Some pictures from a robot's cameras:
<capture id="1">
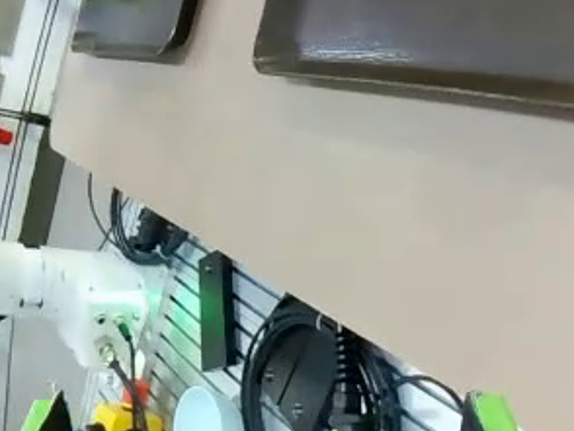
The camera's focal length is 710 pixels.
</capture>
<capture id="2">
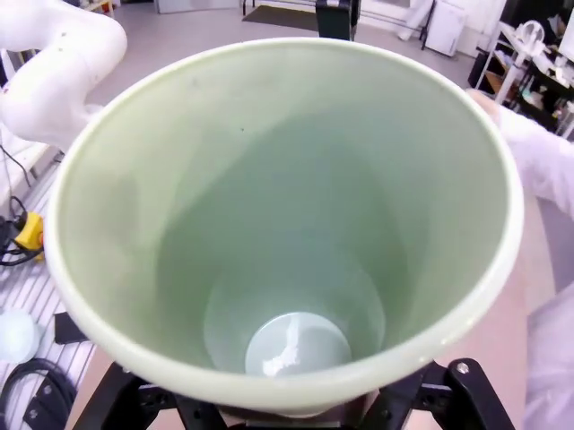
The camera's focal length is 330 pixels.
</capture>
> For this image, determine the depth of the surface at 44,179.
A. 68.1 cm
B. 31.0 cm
A
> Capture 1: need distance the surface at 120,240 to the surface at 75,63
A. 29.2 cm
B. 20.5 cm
A
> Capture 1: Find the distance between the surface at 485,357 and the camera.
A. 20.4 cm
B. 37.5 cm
B
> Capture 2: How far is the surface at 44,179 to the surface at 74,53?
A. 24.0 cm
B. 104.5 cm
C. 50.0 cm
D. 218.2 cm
C
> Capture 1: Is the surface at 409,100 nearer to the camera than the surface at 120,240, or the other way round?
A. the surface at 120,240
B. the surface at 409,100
B
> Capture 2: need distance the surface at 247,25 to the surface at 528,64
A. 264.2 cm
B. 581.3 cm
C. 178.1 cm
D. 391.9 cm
A
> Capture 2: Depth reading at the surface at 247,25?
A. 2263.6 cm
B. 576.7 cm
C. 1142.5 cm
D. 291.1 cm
D
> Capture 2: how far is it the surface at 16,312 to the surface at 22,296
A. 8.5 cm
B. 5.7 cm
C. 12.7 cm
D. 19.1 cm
A
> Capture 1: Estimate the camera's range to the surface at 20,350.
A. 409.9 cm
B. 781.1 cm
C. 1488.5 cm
A
